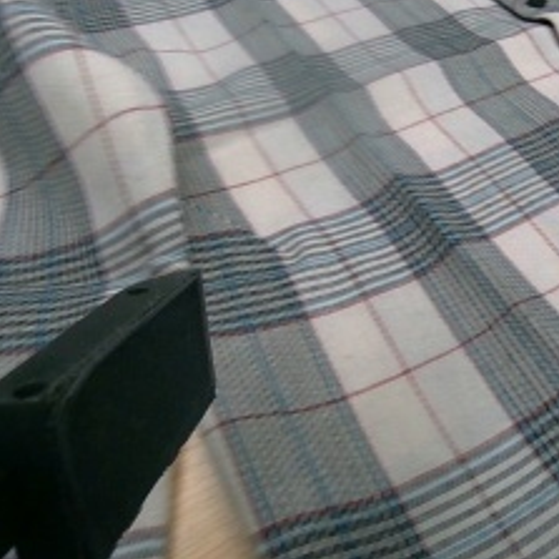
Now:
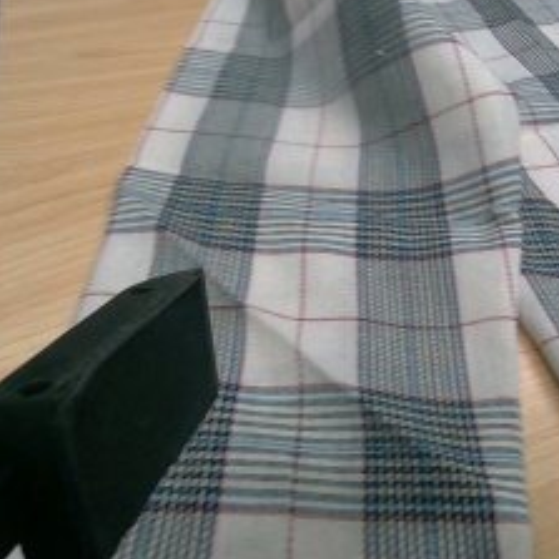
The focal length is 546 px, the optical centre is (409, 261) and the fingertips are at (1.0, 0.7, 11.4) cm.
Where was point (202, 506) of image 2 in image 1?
out of view
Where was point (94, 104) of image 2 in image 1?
out of view
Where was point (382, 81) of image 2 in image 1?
[7, 109]
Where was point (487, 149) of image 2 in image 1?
[130, 185]
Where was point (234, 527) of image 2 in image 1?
out of view
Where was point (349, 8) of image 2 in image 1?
out of view
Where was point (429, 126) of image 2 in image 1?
[69, 162]
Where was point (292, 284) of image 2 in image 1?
out of view
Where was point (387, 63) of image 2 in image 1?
[6, 86]
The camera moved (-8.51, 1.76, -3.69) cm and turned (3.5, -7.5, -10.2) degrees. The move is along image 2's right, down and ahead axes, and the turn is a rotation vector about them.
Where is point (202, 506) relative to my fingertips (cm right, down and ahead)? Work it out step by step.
Same point in image 1: out of view, so can't triangulate
Estimated depth: about 14.4 cm
Right of the camera = (x - centre x) * depth / focal length = (202 - 409) * 14.4 / 546 = -5.5 cm
Down from the camera = (y - centre y) * depth / focal length = (506 - 261) * 14.4 / 546 = 6.5 cm
Offset = (right, down, depth) - fingertips = (-5.5, 6.5, 14.4) - (1.0, 0.7, 11.4) = (-6.5, 5.8, 3.0) cm
Would closing now pinch that exact spot? no
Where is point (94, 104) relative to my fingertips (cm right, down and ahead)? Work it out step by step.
Same point in image 1: out of view, so can't triangulate
Estimated depth: about 25.0 cm
Right of the camera: about -14.6 cm
Down from the camera: about -7.3 cm
Offset = (right, down, depth) - fingertips = (-14.6, -7.3, 25.0) - (1.0, 0.7, 11.4) = (-15.6, -8.0, 13.6) cm
Would closing now pinch that exact spot? no
